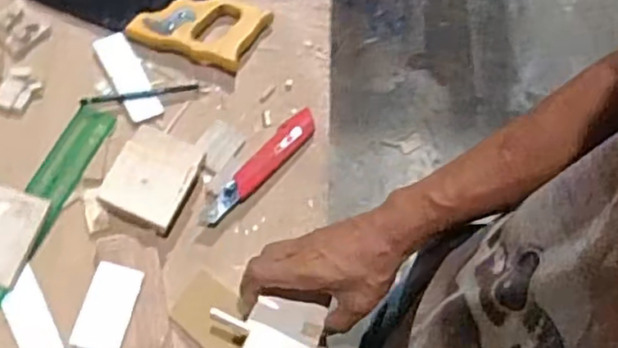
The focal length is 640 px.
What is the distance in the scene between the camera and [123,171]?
2.095 feet

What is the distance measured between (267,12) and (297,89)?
104 mm

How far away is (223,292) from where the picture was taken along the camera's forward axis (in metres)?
0.63

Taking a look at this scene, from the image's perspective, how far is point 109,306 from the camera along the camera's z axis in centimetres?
60.6

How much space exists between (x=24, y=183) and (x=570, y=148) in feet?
1.76

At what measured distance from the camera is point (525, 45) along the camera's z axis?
1768 mm

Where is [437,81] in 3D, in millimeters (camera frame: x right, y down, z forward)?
(336, -242, 1717)

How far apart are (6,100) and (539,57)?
1.42 metres

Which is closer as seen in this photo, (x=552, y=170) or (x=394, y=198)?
(x=552, y=170)

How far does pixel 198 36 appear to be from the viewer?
2.444ft

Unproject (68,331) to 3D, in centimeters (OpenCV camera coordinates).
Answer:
(-23.3, 15.2, 60.5)

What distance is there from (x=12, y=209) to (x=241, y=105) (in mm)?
270

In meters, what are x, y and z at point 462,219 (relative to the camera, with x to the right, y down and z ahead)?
(0.121, 0.036, 0.513)

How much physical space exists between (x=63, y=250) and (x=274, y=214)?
0.727ft

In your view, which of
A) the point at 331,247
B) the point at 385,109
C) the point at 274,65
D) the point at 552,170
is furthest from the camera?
the point at 385,109

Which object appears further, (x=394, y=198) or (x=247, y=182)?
(x=247, y=182)

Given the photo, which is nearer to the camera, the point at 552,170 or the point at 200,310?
the point at 552,170

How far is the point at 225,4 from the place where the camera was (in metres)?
0.77

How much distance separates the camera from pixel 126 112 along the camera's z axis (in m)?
0.71

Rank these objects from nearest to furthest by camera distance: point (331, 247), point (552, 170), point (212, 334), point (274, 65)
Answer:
point (552, 170)
point (331, 247)
point (212, 334)
point (274, 65)

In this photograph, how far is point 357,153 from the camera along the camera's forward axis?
1.59 m

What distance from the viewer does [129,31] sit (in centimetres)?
74.5

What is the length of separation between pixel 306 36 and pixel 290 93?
84 millimetres
